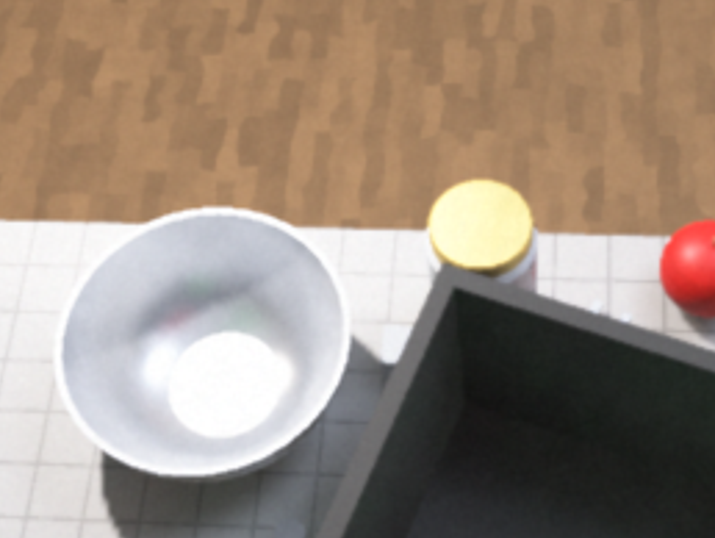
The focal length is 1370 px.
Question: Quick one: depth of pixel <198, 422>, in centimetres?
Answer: Approximately 95.9 centimetres.

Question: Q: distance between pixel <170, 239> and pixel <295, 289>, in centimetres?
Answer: Approximately 9.3 centimetres.

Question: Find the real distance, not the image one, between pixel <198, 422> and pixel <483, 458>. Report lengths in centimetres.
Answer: Approximately 20.1 centimetres.

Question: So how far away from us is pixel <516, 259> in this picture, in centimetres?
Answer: Approximately 85.2 centimetres.

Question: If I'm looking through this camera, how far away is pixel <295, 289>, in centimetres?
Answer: Approximately 97.0 centimetres.

